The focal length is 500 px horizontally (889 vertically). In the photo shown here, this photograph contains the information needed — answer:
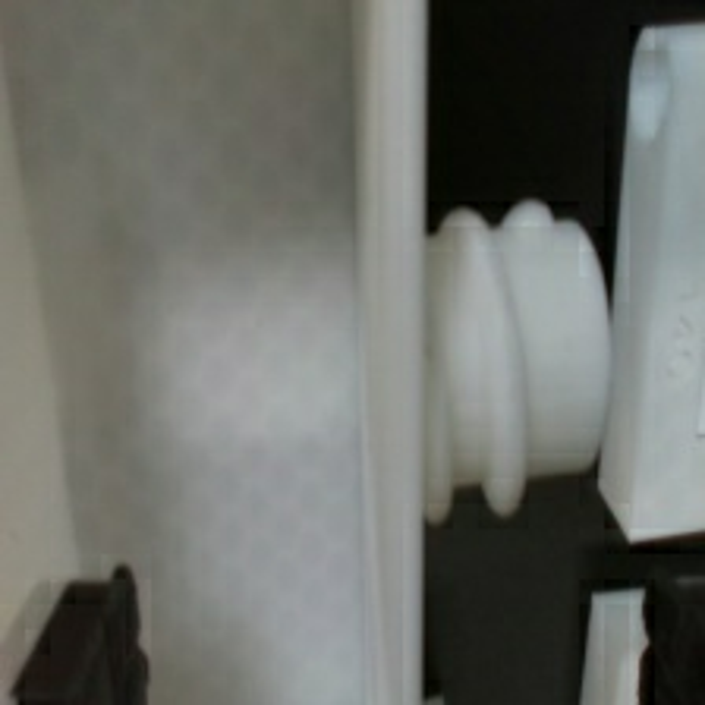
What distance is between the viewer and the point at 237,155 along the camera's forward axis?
3.60 inches

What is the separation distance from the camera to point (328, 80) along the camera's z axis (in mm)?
90

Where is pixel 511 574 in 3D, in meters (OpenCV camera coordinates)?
(0.036, 0.030, 0.116)

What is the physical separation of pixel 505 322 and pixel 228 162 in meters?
0.054

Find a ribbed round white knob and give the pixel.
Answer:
[520,347]

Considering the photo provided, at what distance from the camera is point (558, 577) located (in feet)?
0.385

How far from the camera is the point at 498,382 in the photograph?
6.4 cm

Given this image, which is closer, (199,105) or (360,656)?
(199,105)

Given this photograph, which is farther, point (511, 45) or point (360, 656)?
point (360, 656)

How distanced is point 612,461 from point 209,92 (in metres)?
0.090

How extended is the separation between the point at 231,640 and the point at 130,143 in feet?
0.207

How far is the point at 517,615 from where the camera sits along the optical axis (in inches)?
4.67

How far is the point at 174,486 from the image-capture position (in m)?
0.103

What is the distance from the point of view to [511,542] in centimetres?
11.4

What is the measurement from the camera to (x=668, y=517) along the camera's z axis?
10.2 cm

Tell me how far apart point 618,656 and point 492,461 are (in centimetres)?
6.7

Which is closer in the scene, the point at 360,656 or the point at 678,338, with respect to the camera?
the point at 678,338

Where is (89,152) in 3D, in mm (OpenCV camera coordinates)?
(-48, -20, 89)

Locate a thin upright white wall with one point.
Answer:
(391, 316)
